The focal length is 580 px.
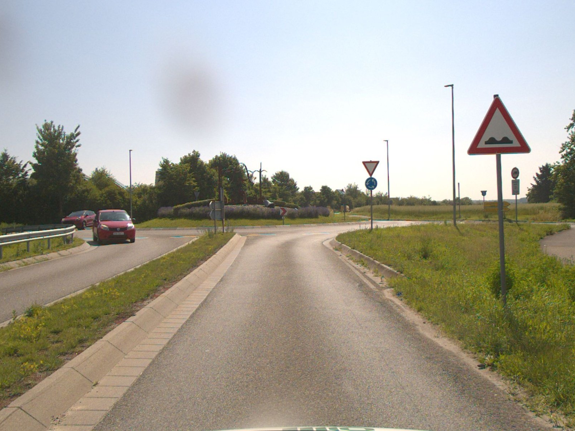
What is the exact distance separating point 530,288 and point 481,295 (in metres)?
1.34

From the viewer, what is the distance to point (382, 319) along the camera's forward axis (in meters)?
6.90

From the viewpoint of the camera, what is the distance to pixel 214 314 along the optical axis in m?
7.28

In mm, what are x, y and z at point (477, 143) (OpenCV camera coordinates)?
(2653, -959, 8073)

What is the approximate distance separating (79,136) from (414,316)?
6260cm

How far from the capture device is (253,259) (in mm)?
16103

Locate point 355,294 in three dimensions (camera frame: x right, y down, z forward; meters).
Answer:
(1.09, 1.20, 9.23)

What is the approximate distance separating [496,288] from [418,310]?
1026 mm

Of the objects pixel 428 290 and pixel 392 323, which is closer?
pixel 392 323

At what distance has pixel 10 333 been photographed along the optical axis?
540 centimetres

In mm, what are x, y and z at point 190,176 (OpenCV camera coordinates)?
(-13056, -5037, 78489)

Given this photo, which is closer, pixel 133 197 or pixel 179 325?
pixel 179 325

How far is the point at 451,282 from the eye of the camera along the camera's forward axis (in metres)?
8.57

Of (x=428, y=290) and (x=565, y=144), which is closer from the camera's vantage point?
(x=428, y=290)

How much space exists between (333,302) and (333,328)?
1.81m

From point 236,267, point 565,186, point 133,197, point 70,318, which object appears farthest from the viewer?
point 133,197

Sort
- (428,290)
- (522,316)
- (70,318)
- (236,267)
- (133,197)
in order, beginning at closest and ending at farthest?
(522,316), (70,318), (428,290), (236,267), (133,197)

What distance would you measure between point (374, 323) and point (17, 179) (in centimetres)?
6246

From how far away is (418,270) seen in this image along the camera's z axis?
10.7 metres

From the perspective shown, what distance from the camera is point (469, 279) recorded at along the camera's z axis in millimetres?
8281

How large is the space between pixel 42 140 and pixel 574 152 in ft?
188

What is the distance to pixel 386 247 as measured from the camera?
1690 centimetres

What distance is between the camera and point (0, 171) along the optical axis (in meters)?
61.1
